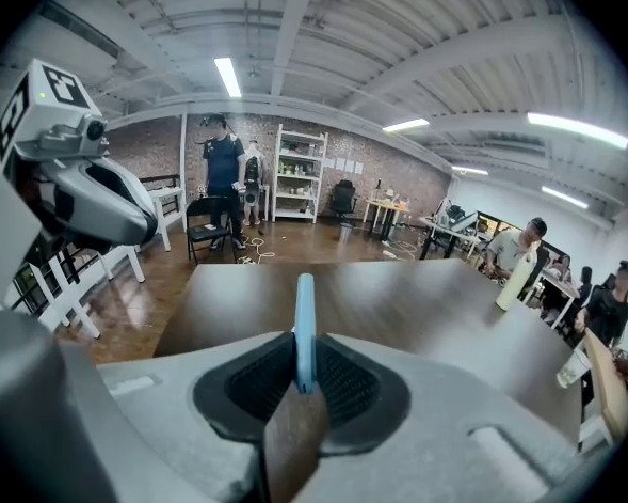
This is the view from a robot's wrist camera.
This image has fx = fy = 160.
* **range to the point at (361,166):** 394.9 centimetres
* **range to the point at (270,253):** 215.8 centimetres
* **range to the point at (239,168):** 154.7 centimetres
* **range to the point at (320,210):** 417.3 centimetres
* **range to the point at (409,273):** 50.4 centimetres
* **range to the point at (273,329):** 25.8 centimetres
